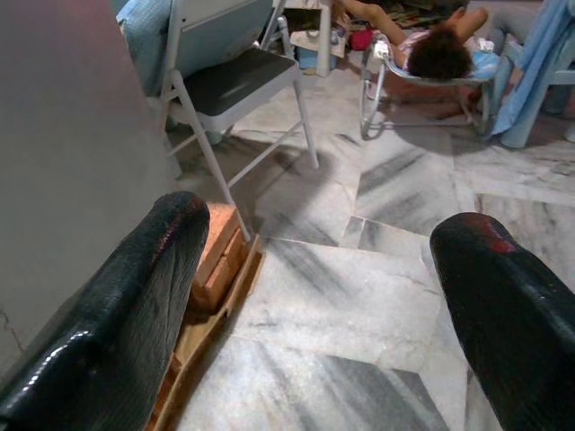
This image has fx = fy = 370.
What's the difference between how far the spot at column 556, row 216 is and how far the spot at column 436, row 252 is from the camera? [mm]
The spot at column 556, row 216 sits 988 millimeters further back.
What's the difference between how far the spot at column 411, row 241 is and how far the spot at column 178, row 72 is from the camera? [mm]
The spot at column 411, row 241 sits 261 millimeters further back.
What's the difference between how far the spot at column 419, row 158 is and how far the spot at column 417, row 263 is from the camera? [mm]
The spot at column 419, row 158 sits 307 millimeters further back.
